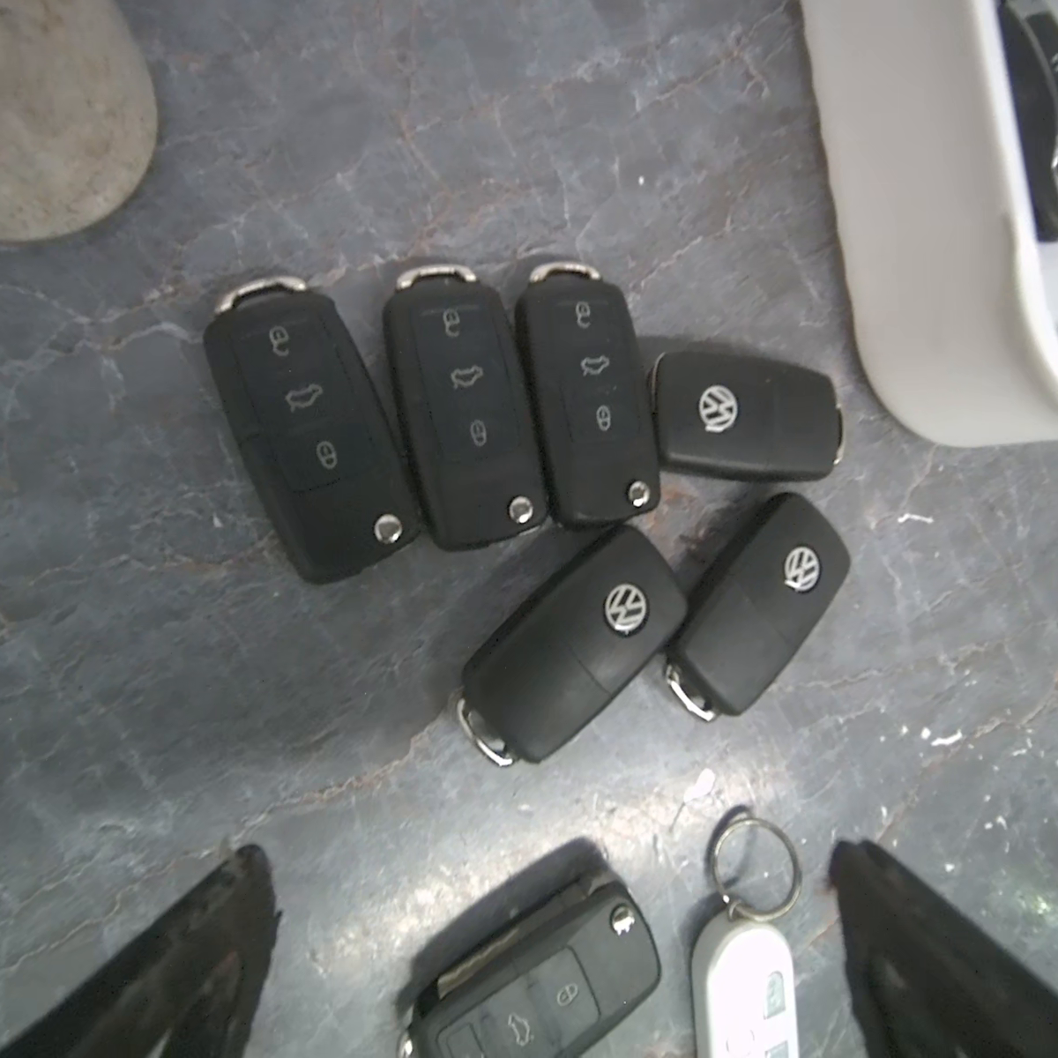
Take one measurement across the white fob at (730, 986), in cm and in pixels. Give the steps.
True size: about 3.2 cm
Opposite edges: (692, 986), (794, 986)
Size in the image = 794 - 692 = 102 px
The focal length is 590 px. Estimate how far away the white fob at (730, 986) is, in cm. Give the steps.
Depth = focal length * true size / size in the image = 590 * 3.2 / 102 = 18.5 cm
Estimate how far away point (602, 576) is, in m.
0.158
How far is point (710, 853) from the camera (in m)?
0.183
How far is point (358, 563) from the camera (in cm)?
14.2
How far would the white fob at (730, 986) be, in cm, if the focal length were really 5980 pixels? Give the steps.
Depth = focal length * true size / size in the image = 5980 * 3.2 / 102 = 187.6 cm
